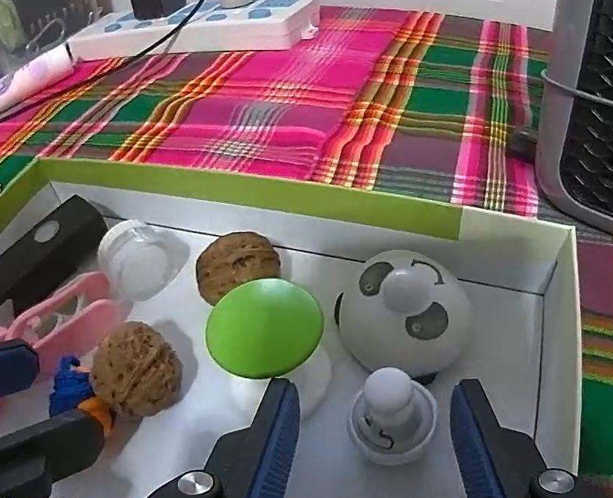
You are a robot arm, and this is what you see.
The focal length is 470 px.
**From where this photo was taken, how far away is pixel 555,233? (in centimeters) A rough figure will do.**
Pixel 555,233 lies at roughly 14 centimetres from the camera.

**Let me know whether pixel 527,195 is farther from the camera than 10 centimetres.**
yep

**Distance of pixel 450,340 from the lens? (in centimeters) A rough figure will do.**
As far as I can tell, pixel 450,340 is 13 centimetres from the camera.

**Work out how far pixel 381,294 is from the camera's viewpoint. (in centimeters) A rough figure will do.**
The distance between the lens and pixel 381,294 is 14 centimetres.

